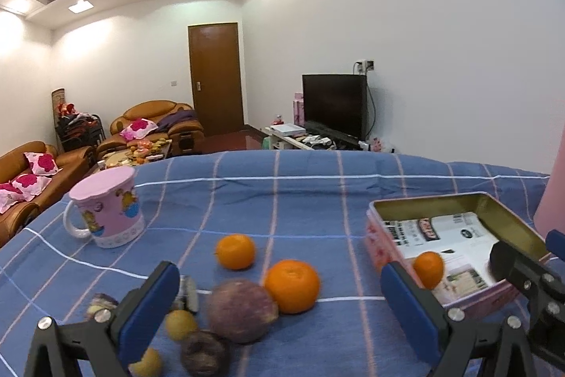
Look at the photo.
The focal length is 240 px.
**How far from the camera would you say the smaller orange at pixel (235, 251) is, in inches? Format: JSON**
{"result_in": 8.9}

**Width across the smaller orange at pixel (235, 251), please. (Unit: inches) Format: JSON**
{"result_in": 1.6}

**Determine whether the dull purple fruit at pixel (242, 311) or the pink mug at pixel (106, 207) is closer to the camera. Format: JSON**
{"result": "dull purple fruit"}

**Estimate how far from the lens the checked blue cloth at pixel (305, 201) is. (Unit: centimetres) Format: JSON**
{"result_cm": 31.7}

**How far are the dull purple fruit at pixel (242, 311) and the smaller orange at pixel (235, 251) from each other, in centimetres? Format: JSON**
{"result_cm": 8.5}

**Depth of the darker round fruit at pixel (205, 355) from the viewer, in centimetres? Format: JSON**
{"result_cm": 12.6}

